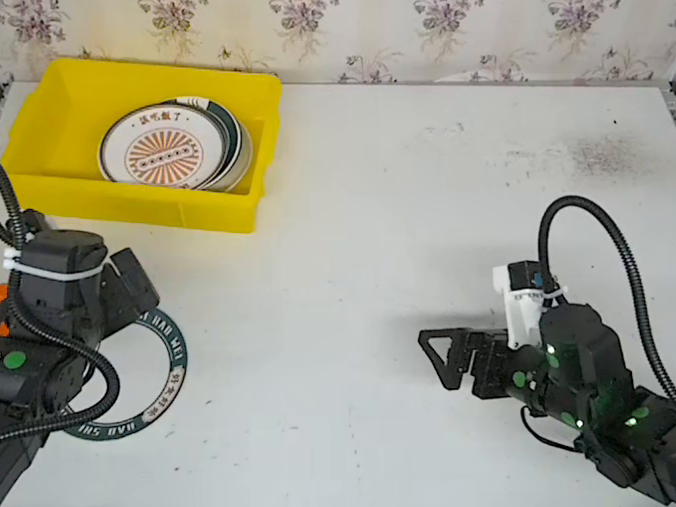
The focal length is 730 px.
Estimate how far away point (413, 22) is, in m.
1.21
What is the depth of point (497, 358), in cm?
75.7
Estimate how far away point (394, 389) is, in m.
0.91
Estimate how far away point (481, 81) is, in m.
1.28
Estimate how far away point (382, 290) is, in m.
0.99
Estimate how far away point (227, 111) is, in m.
1.12
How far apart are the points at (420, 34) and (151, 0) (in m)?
0.45
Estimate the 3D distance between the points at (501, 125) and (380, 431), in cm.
54.6
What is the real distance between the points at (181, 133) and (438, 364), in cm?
52.5
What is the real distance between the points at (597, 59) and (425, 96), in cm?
30.9
